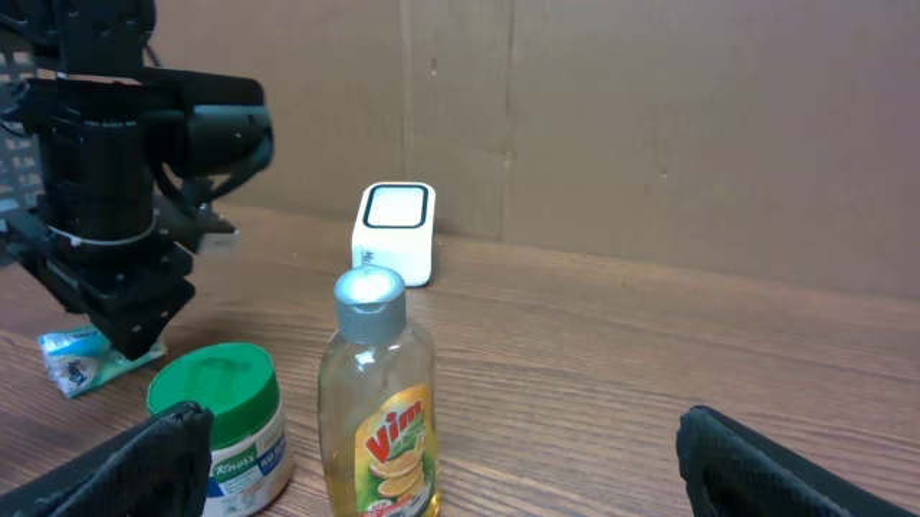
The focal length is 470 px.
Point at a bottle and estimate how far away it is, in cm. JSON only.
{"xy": [378, 431], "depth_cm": 21.9}
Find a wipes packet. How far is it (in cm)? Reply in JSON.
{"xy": [84, 361], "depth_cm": 36.1}
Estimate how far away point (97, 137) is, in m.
0.257
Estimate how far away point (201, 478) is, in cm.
9.2
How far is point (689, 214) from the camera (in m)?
0.561
